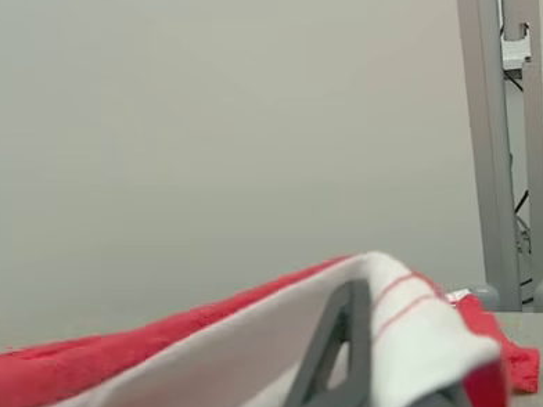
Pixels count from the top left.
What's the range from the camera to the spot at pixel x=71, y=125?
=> 81.4 cm
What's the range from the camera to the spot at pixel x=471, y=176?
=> 65.5 cm
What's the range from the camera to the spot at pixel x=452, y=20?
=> 61.1 cm
